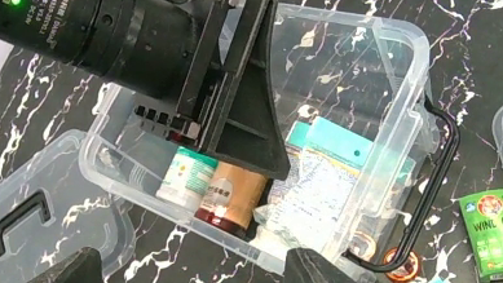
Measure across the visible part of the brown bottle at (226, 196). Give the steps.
Actual span ≈ 3.9 cm
Edges: (208, 188), (253, 208)
Span in pixels = √((253 − 208)² + (208 − 188)²) = 49 px
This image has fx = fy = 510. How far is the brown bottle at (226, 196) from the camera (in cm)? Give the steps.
Depth = focal length × actual span ÷ span in pixels = 510 × 3.9 ÷ 49 = 40.6 cm
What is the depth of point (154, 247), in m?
0.475
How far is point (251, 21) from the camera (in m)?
0.282
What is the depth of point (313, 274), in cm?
11.7
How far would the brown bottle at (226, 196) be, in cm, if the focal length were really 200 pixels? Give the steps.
Depth = focal length × actual span ÷ span in pixels = 200 × 3.9 ÷ 49 = 15.9 cm
